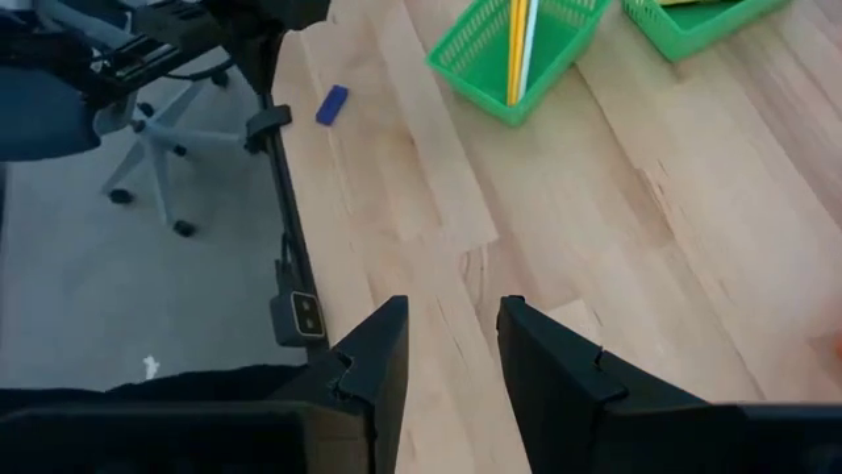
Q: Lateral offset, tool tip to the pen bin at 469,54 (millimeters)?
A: Close to 43 mm to the right.
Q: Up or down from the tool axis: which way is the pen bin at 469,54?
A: It's up in the gripper's frame.
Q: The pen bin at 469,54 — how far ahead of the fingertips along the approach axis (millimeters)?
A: Looks like 397 mm.
